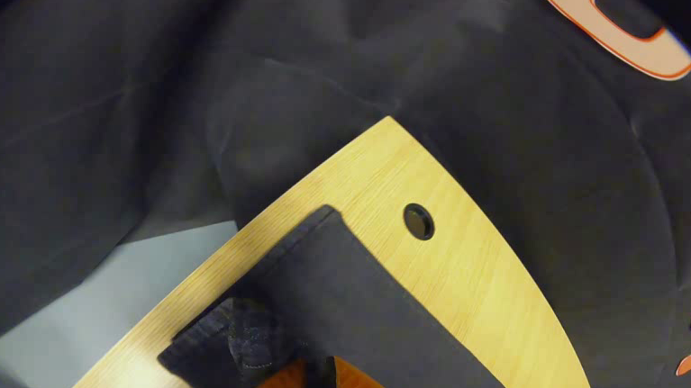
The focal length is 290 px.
1. Work out how far the spot at pixel (215, 289) is from the camera's viewpoint.
A) 11.7 cm
B) 7.1 cm
C) 19.3 cm
C
2. Depth reading at the spot at pixel (104, 365)?
A) 11.8 cm
B) 7.2 cm
A
3. Find the distance between the spot at pixel (278, 220) and the camera.
A) 53.4 cm
B) 25.1 cm
B
4. Which is closest to the camera between the spot at pixel (260, 257) and the spot at pixel (122, 182)?
A) the spot at pixel (260, 257)
B) the spot at pixel (122, 182)
A
5. Estimate the camera's range to the spot at pixel (308, 257).
A) 112.1 cm
B) 11.5 cm
C) 24.6 cm
D) 52.5 cm
C
6. Is the spot at pixel (143, 212) out past 55 cm from the camera?
A) No
B) Yes
B
7. Let me check the distance from the spot at pixel (308, 257) to the spot at pixel (278, 220).
A) 4.7 cm
B) 1.1 cm
C) 9.9 cm
D) 2.2 cm
A
8. how far is it the spot at pixel (143, 212) to the spot at pixel (215, 289)
A) 69.3 cm
B) 8.9 cm
C) 17.6 cm
D) 35.0 cm
A
